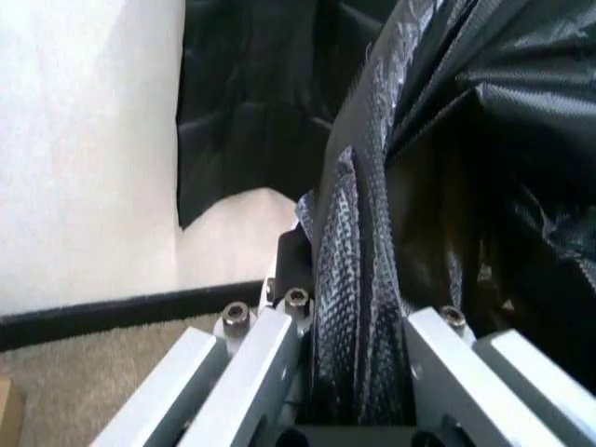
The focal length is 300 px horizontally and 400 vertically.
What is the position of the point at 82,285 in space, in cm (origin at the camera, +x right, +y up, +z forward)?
(-32.9, -6.9, 45.7)

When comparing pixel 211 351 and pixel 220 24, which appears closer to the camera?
pixel 211 351

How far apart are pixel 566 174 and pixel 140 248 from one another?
0.50 metres

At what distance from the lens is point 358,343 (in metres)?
0.08

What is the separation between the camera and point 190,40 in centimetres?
30.5

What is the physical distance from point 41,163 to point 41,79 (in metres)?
0.08

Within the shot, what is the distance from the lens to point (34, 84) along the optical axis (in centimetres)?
32.0

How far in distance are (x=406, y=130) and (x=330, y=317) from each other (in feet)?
0.20

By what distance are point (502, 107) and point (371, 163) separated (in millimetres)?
65

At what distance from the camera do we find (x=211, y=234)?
1.686 feet

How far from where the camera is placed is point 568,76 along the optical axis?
4.39 inches

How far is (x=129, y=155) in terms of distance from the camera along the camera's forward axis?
1.294ft

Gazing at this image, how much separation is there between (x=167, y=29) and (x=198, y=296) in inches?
13.66

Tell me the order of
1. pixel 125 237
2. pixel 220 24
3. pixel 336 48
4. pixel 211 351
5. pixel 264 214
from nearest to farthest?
pixel 211 351 → pixel 220 24 → pixel 336 48 → pixel 125 237 → pixel 264 214

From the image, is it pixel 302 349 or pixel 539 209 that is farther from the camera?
pixel 539 209

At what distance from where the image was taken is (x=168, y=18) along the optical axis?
342 mm

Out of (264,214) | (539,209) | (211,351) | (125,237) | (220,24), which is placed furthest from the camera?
(264,214)

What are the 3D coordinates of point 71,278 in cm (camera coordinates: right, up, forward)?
(-33.6, -5.9, 44.4)

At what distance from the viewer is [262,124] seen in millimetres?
433

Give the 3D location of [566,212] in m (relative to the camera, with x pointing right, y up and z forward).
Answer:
(0.110, 0.004, 0.122)

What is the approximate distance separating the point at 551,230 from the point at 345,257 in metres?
0.10

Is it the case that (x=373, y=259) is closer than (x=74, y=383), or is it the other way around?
(x=373, y=259)

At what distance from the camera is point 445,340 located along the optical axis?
0.230 ft
